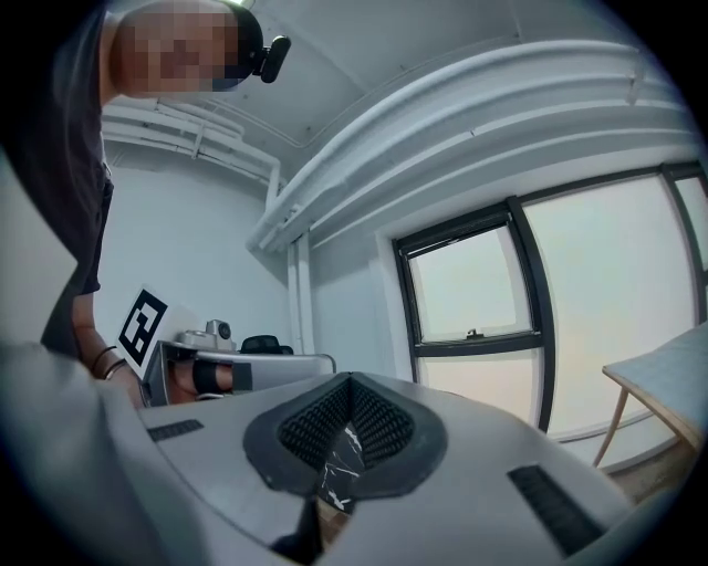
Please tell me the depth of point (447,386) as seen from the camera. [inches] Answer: The depth is 41.2 in.
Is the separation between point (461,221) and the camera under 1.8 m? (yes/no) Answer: yes
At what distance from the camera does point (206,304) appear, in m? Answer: Roughly 1.085 m from the viewpoint.
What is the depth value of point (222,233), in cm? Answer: Somewhere near 126.9 cm.
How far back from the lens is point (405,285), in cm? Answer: 125.5 cm from the camera.
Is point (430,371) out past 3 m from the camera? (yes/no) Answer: no
